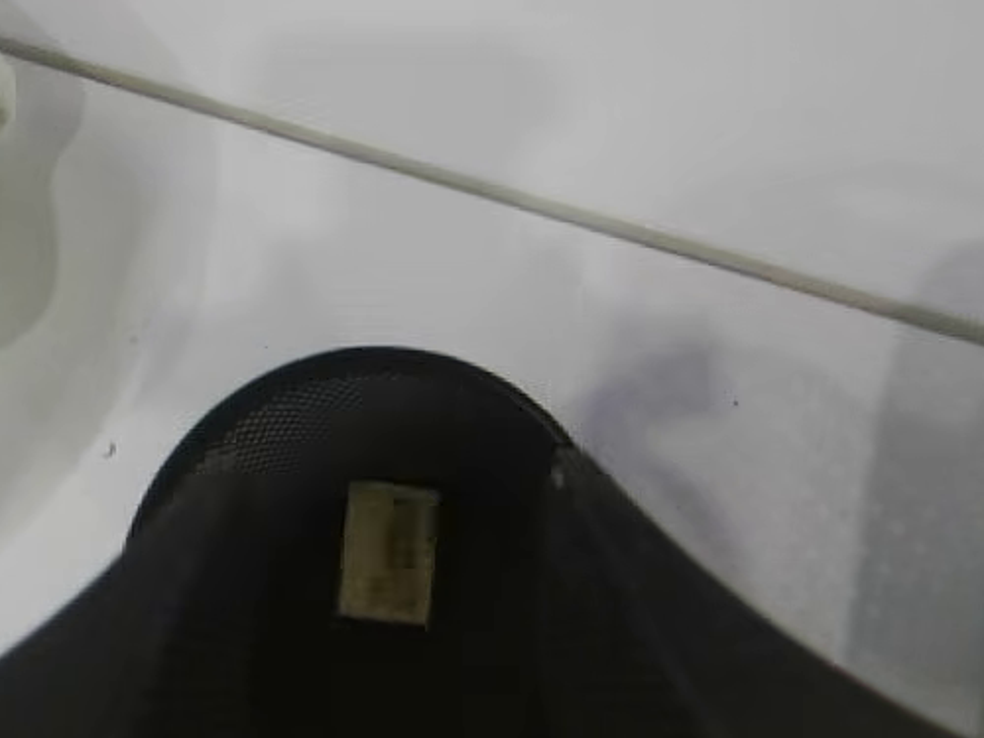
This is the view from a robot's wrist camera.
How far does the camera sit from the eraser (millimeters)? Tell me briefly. That's 236mm.
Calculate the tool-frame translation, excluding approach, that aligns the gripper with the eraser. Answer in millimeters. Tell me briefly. Slide 2mm right and 85mm down.
